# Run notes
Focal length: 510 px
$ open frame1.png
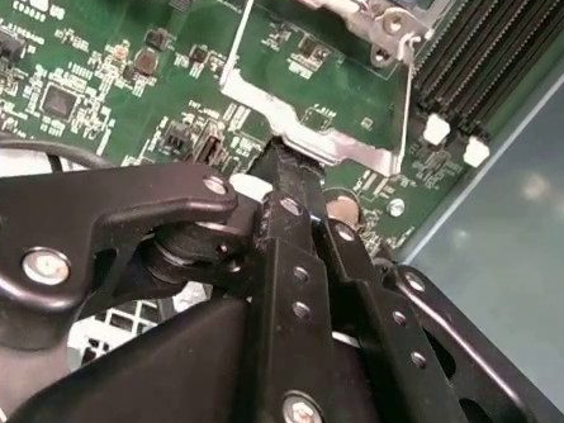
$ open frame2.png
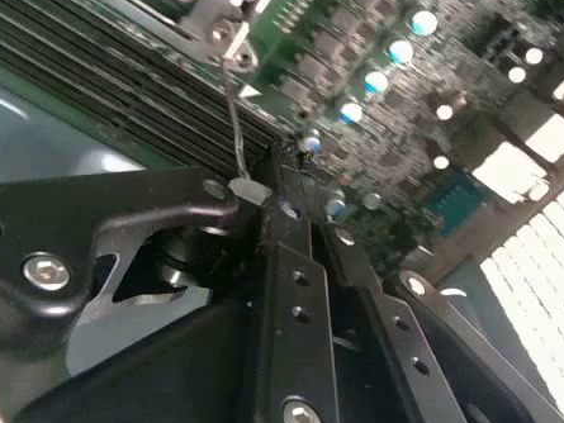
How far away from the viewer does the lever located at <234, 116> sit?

From the lens, the lever located at <234, 116> is about 19.9 cm away.

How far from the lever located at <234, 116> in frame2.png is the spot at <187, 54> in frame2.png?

A straight line from the spot at <187, 54> in frame2.png to the lever located at <234, 116> in frame2.png would be 3.0 cm long.

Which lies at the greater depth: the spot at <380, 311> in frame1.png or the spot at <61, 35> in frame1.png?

Of the spot at <380, 311> in frame1.png and the spot at <61, 35> in frame1.png, the camera is farther from the spot at <61, 35> in frame1.png.

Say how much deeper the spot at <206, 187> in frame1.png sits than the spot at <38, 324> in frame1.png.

Depth-wise, the spot at <206, 187> in frame1.png exceeds the spot at <38, 324> in frame1.png by 4.7 cm.

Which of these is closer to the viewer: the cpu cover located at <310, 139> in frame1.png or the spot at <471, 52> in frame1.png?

Out of the cpu cover located at <310, 139> in frame1.png and the spot at <471, 52> in frame1.png, closest to the camera is the cpu cover located at <310, 139> in frame1.png.

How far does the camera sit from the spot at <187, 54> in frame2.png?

The distance from the camera to the spot at <187, 54> in frame2.png is 18.9 cm.

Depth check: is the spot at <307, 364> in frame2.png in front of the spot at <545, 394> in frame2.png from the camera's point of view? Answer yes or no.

yes

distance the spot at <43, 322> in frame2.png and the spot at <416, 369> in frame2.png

The actual distance between the spot at <43, 322> in frame2.png and the spot at <416, 369> in frame2.png is close to 5.7 cm.

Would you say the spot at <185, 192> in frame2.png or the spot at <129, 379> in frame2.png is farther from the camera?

Of the spot at <185, 192> in frame2.png and the spot at <129, 379> in frame2.png, the camera is farther from the spot at <185, 192> in frame2.png.

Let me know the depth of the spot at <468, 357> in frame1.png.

The spot at <468, 357> in frame1.png appears at a camera distance of 10.5 cm.

